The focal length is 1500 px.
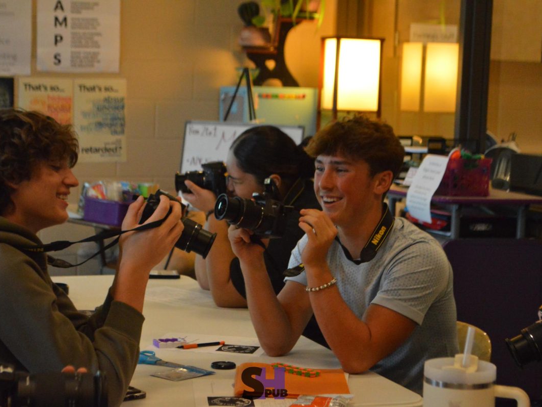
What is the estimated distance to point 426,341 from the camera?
3.57 meters

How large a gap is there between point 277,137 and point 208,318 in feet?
2.89

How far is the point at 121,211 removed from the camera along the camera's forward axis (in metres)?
6.75

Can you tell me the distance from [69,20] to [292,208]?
188 inches

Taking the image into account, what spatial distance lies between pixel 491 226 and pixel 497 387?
12.2 feet

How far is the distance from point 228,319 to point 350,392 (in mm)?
1306

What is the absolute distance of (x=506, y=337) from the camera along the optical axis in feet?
18.8

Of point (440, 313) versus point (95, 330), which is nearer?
point (95, 330)

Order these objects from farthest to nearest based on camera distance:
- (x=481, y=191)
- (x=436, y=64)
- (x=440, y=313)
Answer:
(x=436, y=64) → (x=481, y=191) → (x=440, y=313)

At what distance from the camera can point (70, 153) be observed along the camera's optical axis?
2.93m

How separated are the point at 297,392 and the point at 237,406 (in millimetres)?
162

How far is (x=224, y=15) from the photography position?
8.47 m

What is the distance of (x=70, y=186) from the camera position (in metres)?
2.95

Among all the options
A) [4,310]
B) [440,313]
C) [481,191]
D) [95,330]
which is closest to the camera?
[4,310]

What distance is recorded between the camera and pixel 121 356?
2703mm

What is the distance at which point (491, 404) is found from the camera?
205 centimetres

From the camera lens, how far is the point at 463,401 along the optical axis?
200cm

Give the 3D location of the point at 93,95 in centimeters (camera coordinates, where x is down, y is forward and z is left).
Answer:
(-59, 822, 97)

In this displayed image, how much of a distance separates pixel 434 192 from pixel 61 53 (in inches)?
126

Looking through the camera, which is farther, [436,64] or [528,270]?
[436,64]

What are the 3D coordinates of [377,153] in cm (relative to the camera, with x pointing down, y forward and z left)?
(-12, 374, -27)

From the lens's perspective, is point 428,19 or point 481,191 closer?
point 481,191

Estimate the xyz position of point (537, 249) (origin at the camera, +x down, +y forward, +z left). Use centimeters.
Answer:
(17, 564, -100)
